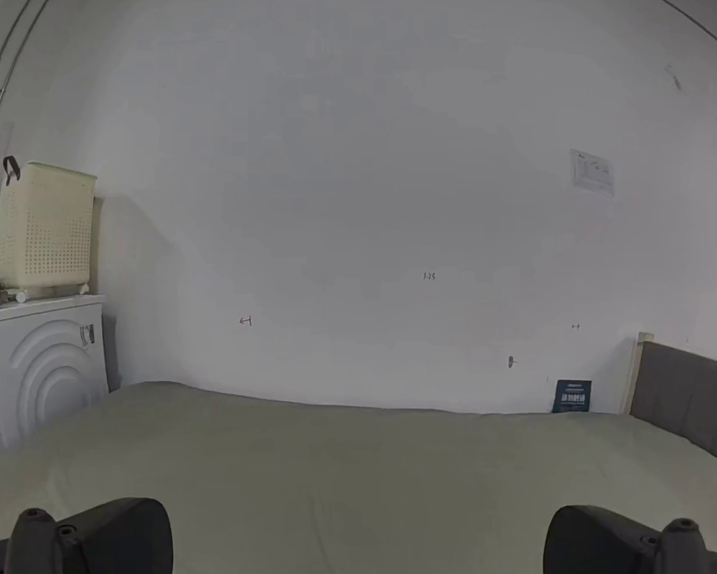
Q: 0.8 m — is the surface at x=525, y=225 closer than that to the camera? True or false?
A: false
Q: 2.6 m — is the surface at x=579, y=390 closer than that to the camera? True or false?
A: true
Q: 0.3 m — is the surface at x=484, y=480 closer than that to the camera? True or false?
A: false
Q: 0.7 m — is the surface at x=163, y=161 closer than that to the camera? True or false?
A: false
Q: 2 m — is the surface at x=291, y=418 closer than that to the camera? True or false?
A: true
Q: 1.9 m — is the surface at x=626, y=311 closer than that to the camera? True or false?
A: true
